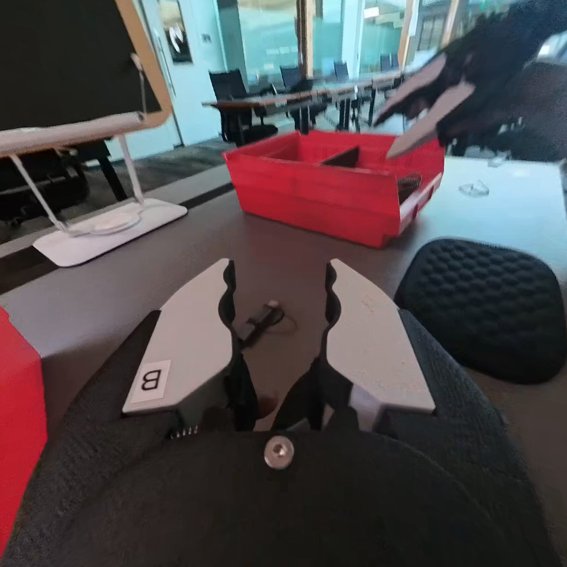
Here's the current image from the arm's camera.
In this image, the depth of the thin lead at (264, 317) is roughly 248 mm.
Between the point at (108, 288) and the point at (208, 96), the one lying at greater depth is the point at (208, 96).
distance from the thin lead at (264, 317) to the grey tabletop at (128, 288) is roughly 188 mm
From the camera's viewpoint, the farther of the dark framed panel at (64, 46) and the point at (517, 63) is the dark framed panel at (64, 46).
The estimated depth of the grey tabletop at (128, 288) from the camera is 312 mm.
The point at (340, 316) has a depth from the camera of 88 mm.
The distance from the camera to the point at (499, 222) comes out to 368 mm.
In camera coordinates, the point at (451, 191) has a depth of 467 mm.
